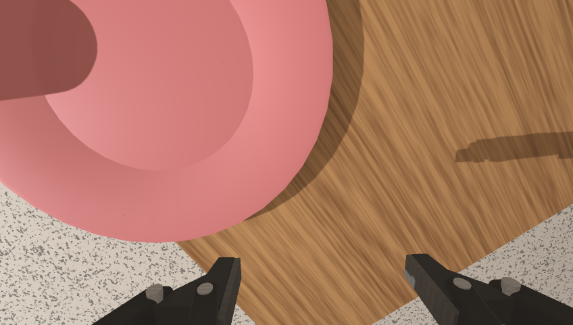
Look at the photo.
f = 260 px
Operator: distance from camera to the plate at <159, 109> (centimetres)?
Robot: 17.5
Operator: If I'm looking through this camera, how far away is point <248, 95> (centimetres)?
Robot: 17.6
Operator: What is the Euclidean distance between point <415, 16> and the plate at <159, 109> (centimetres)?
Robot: 18.6
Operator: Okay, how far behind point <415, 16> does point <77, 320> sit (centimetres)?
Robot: 4.6
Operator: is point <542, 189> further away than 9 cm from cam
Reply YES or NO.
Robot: YES
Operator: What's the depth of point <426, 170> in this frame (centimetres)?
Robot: 20.5
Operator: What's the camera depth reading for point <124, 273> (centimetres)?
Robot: 21.1
